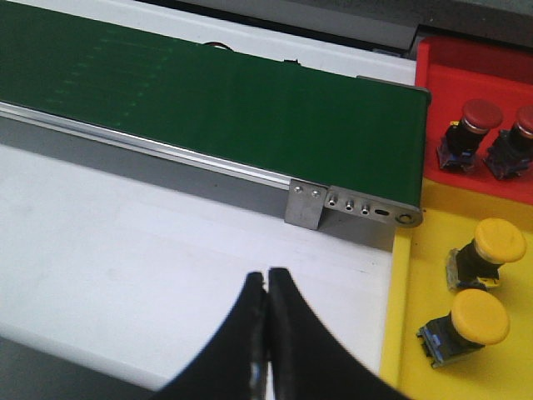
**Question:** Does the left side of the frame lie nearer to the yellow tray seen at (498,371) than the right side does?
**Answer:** no

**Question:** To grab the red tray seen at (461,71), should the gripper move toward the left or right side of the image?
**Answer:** right

